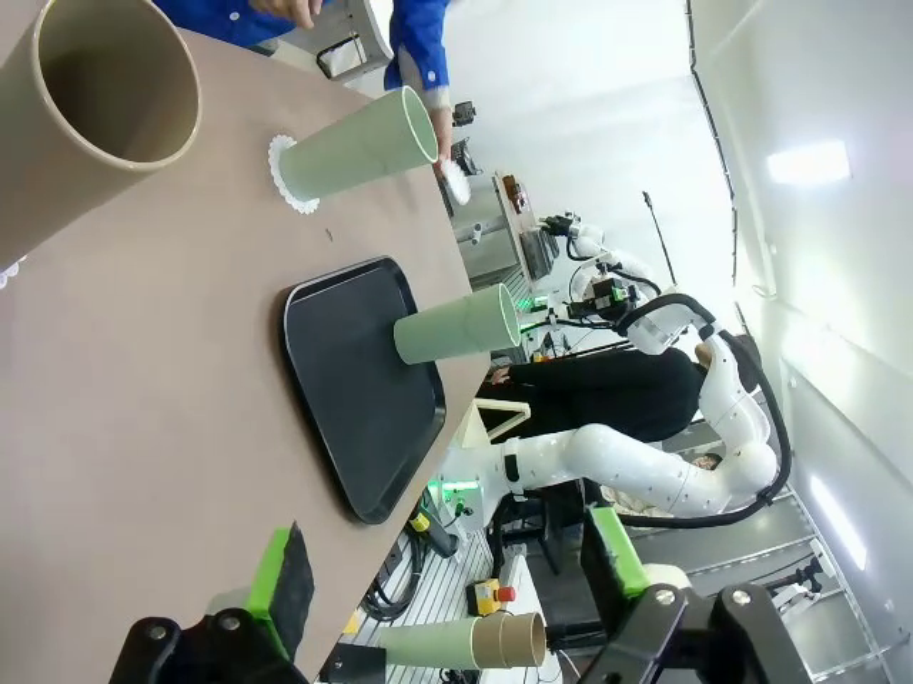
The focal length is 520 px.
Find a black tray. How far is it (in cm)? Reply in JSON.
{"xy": [375, 409], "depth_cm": 60.2}
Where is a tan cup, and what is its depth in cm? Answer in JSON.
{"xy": [100, 86], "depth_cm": 17.5}
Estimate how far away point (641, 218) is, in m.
3.016
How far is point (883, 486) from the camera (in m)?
2.246
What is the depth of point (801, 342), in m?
3.184
